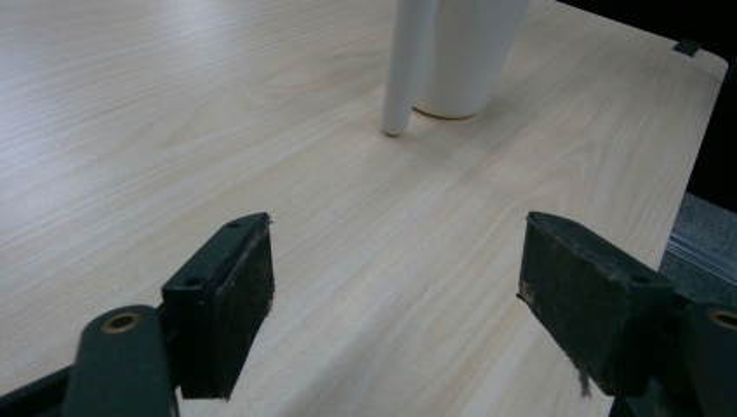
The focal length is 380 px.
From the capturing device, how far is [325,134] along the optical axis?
0.239m

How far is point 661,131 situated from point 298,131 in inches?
11.05

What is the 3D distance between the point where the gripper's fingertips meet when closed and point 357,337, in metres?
0.060

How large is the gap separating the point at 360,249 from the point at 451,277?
1.75 inches

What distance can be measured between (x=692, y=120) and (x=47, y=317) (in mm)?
442

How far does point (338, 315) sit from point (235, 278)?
0.288 feet

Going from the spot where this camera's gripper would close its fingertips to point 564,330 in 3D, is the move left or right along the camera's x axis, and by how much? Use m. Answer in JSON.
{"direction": "right", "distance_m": 0.034}

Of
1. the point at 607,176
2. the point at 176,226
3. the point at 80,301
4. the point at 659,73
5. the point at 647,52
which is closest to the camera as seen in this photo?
the point at 80,301

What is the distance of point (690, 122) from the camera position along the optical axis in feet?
1.011

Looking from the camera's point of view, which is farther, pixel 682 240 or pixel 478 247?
pixel 682 240

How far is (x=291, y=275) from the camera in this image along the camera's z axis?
0.166 meters

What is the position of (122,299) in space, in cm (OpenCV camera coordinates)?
(-9.8, 3.6, 14.9)

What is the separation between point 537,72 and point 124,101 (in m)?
0.330

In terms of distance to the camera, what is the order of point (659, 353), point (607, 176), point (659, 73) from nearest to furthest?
point (659, 353) < point (607, 176) < point (659, 73)

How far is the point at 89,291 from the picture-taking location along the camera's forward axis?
15.0 cm

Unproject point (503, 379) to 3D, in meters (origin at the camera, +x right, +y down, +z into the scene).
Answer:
(0.053, 0.067, 0.147)

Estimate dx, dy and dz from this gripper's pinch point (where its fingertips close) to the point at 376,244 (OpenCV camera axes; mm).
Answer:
(-6, 10, 71)

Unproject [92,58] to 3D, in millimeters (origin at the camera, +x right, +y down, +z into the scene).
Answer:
(-196, -107, 266)

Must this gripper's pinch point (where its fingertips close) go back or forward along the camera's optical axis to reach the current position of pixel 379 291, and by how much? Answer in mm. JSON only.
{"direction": "forward", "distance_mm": 53}

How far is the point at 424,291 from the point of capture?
0.169m

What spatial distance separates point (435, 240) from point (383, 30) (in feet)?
0.839

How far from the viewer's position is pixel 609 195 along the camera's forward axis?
232 millimetres

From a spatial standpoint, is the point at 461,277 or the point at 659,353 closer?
the point at 659,353

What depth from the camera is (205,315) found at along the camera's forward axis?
6.5 cm

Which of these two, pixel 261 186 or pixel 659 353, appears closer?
pixel 659 353

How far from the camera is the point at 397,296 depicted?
166 mm

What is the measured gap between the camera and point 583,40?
409mm
